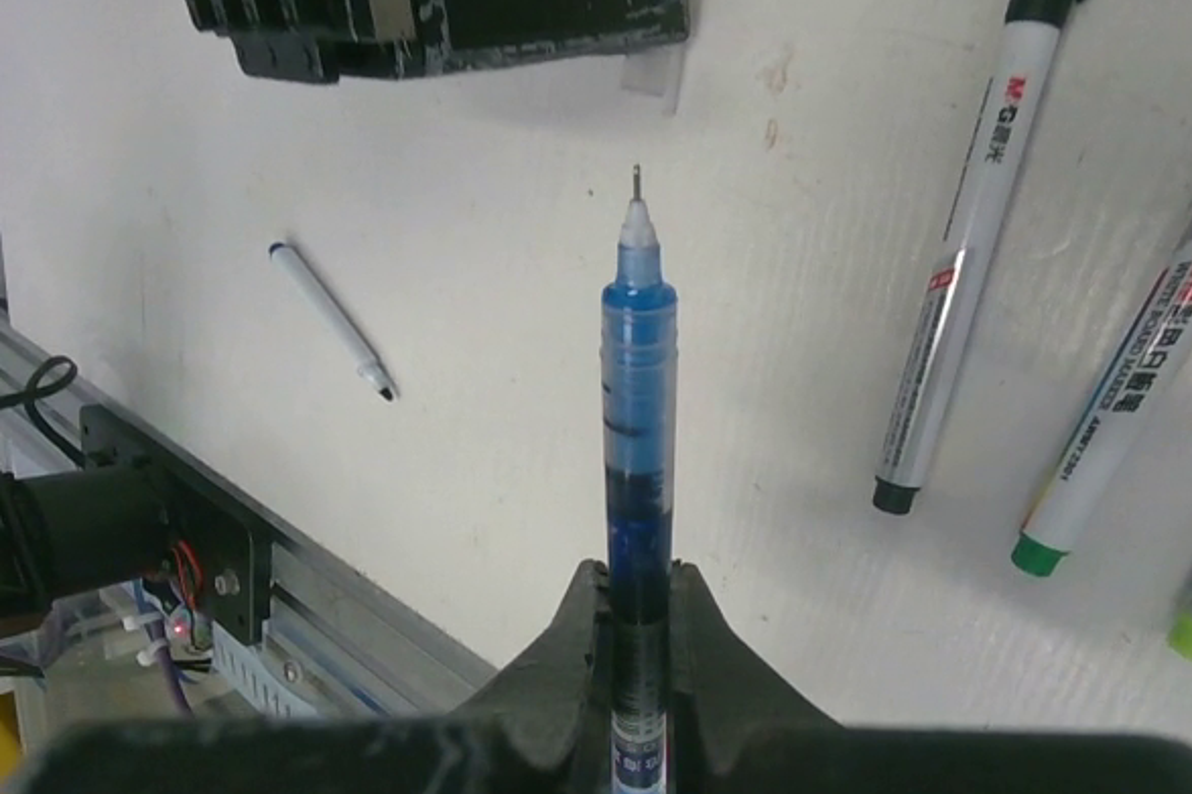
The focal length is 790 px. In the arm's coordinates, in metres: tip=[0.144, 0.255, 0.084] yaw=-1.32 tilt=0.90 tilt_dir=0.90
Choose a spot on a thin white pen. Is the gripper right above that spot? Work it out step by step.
Thin white pen: at (329, 317)
Going straight down, the gripper lands at: (803, 516)
Error right in the picture ~ -0.193 m
Error up in the picture ~ 0.049 m
Picture right, in the arm's axes = (cos(yaw), sin(yaw)) = (cos(-1.32), sin(-1.32)) = (0.248, -0.969)
Picture up, in the arm's axes = (-sin(yaw), cos(yaw)) = (0.969, 0.248)
Move = error right * picture right + error up * picture up = -0.193 * (0.248, -0.969) + 0.049 * (0.969, 0.248) = (0.000, 0.199) m
Goal = tip + move = (0.144, 0.255) + (0.000, 0.199) = (0.144, 0.454) m
Length of the move = sqrt(0.000**2 + 0.199**2) = 0.199 m
Lined up (within 0.02 m)? 0.199 >= 0.02, so no
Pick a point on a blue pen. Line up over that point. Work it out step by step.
Blue pen: at (634, 403)
Going straight down, the gripper lands at: (803, 516)
Error right in the picture ~ 0.024 m (as if seen from straight overhead; perspective puts the point's pixel left of the landing spot)
Error up in the picture ~ 0.038 m
Picture right, in the arm's axes = (cos(yaw), sin(yaw)) = (cos(-1.32), sin(-1.32)) = (0.248, -0.969)
Picture up, in the arm's axes = (-sin(yaw), cos(yaw)) = (0.969, 0.248)
Move = error right * picture right + error up * picture up = 0.024 * (0.248, -0.969) + 0.038 * (0.969, 0.248) = (0.043, -0.014) m
Goal = tip + move = (0.144, 0.255) + (0.043, -0.014) = (0.187, 0.241) m
Length of the move = sqrt(0.043**2 + (-0.014)**2) = 0.045 m
Already lined up (within 0.02 m)? 0.045 >= 0.02, so no
